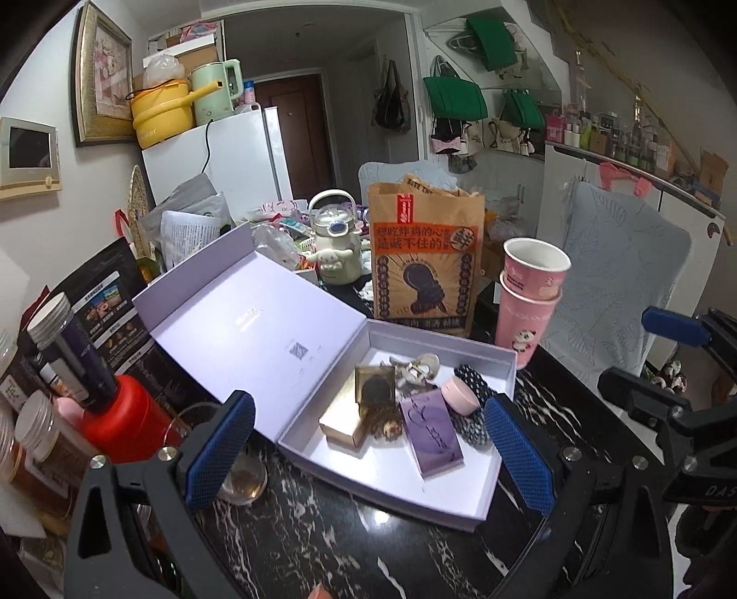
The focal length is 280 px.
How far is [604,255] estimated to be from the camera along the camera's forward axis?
0.606m

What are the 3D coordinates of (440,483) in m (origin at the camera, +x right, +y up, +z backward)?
(0.079, -0.187, -0.261)

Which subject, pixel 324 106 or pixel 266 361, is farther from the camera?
pixel 324 106

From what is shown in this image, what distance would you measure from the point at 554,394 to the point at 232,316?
45.9 cm

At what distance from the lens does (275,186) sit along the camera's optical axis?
92.1 centimetres

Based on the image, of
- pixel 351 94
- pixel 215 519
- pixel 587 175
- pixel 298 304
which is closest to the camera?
pixel 215 519

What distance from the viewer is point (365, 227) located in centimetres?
78.6

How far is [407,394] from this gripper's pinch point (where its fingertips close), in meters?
0.227

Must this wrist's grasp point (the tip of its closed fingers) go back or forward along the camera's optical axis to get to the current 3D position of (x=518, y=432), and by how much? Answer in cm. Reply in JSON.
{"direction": "back", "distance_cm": 5.2}

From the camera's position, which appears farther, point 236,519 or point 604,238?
point 604,238

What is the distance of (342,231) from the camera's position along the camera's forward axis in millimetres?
522

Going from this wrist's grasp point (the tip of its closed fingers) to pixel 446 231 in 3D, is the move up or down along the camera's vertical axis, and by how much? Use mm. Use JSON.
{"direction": "up", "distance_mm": 135}

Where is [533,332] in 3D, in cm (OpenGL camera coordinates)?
(21.4, -2.7, -31.9)

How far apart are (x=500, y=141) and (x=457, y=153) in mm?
594

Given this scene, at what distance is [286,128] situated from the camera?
301.7 cm

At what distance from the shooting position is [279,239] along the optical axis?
1.652 ft

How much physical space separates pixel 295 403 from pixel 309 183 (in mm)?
3826

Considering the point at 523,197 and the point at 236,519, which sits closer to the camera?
the point at 236,519

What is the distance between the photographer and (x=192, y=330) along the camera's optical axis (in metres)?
0.313

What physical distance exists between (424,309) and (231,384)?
279 millimetres

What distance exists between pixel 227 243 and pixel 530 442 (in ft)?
1.402

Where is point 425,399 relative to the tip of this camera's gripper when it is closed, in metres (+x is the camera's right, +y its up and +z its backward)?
(0.066, -0.064, -0.173)

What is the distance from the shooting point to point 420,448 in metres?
0.277

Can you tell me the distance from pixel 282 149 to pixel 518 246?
887 millimetres

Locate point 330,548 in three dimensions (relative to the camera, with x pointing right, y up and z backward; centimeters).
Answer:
(-3.8, -24.3, -21.3)

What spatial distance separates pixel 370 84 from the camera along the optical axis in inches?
79.22

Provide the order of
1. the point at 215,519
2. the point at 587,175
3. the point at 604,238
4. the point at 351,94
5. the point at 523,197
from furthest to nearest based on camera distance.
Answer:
the point at 351,94 > the point at 523,197 > the point at 587,175 > the point at 604,238 > the point at 215,519
